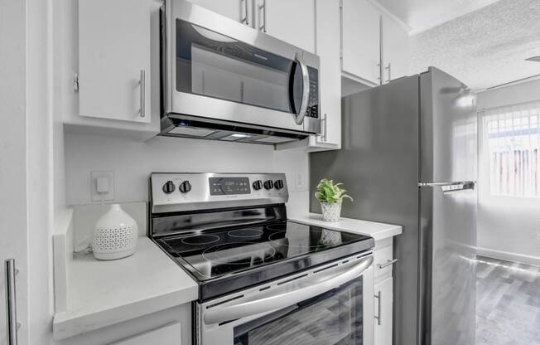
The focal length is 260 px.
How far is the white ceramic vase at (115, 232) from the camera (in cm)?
91.7
